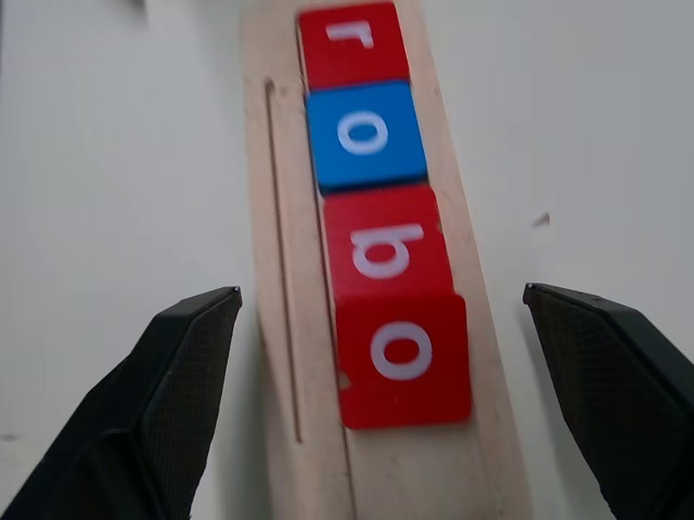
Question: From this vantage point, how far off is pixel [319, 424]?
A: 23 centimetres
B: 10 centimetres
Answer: B

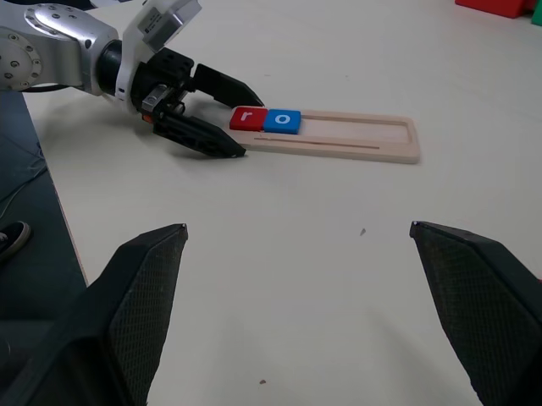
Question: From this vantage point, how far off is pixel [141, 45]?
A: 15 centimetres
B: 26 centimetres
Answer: B

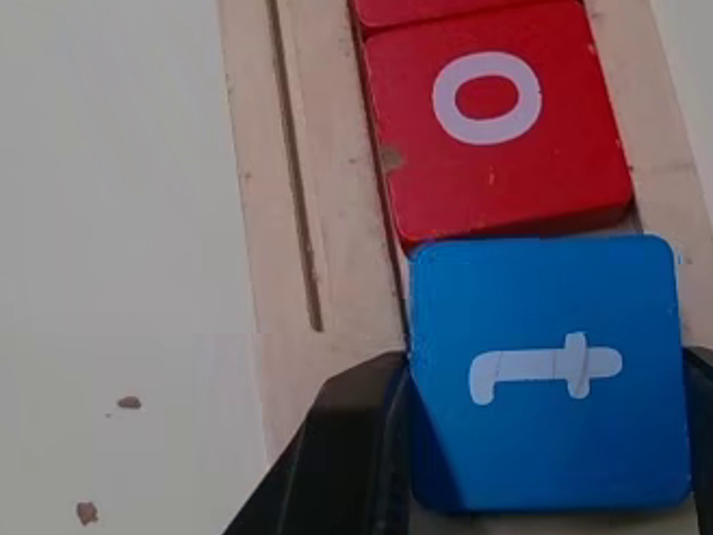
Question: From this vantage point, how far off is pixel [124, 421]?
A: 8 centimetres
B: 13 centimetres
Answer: B

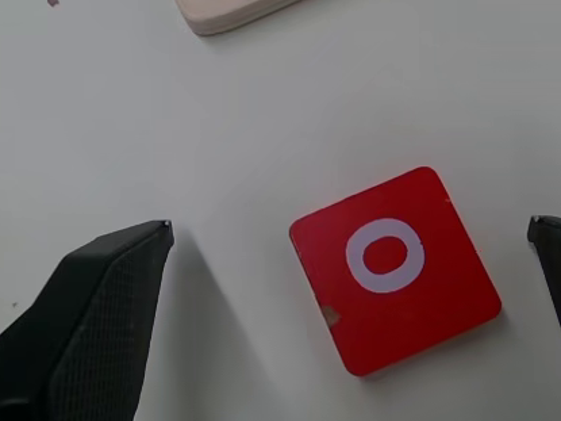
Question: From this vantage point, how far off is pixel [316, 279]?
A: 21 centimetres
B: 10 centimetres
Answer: B

